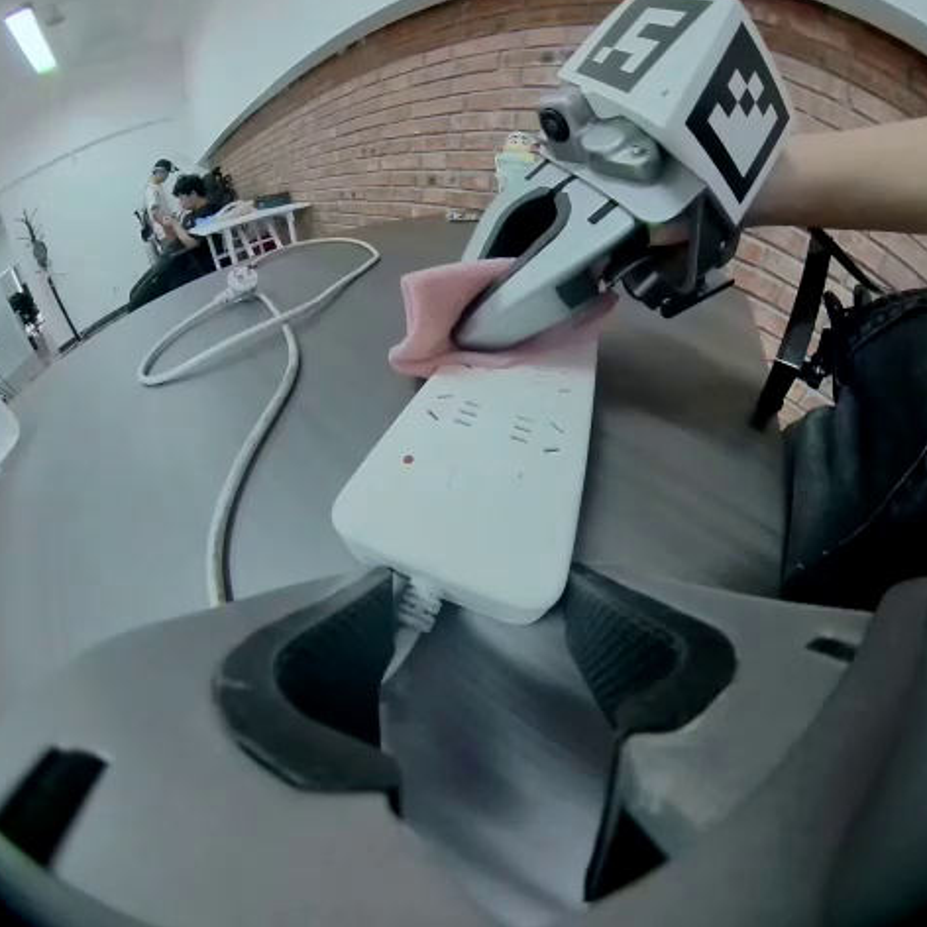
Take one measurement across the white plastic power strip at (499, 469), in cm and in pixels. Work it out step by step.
Physical size: about 8.4 cm
Endpoints: (373, 448), (582, 483)
Size in the image = sqrt((582 - 373)^2 + (483 - 448)^2) = 212 px
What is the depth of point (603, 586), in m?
0.072
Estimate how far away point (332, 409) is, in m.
0.173
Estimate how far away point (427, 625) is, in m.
0.089
